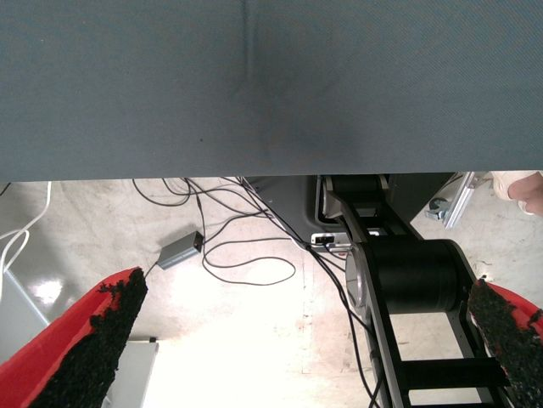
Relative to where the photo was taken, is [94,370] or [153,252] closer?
[94,370]

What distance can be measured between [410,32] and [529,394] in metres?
0.18

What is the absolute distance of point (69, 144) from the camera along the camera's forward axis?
0.734ft

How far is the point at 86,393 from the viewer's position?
0.07 metres

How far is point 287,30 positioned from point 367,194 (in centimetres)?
70.1

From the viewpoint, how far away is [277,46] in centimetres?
18.9

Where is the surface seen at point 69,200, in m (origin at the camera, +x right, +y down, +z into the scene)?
(-0.831, -0.033, 1.313)

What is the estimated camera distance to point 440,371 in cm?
40.5

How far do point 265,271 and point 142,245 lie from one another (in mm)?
566

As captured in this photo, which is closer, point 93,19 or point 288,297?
point 93,19

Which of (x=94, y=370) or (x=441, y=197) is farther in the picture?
(x=441, y=197)

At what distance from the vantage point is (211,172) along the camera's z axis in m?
0.24

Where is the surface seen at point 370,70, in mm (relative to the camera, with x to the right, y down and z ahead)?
(56, -83, 198)

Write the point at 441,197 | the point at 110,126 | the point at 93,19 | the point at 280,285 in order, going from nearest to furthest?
1. the point at 93,19
2. the point at 110,126
3. the point at 441,197
4. the point at 280,285

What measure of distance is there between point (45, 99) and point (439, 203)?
4.278ft

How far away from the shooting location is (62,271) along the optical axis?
157.2 centimetres

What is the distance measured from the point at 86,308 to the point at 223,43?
16.3 cm

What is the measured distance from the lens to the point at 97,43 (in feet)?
0.61

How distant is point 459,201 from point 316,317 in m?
0.95

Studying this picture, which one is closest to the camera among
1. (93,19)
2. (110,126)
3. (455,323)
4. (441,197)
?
(93,19)

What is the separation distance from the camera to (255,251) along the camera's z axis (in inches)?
57.90

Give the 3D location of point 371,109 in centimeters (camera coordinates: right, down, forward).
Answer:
(6.1, -6.4, 21.3)

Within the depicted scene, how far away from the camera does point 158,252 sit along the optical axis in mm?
1500
